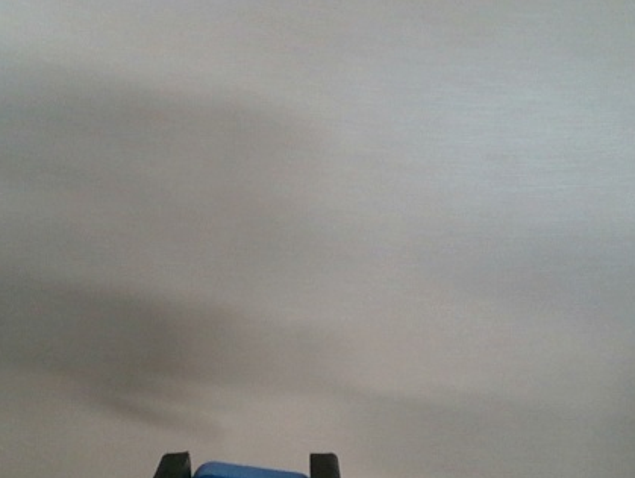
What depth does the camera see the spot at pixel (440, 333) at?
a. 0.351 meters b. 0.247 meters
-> b
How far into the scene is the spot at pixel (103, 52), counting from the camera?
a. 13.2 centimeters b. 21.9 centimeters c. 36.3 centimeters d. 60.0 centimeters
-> b
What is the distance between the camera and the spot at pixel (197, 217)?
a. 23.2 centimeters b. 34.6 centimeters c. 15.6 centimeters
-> a
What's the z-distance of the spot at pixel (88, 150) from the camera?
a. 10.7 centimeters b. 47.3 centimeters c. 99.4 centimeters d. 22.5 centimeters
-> d
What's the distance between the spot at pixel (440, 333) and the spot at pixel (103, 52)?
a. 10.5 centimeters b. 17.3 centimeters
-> b
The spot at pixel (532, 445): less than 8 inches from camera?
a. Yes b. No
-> b
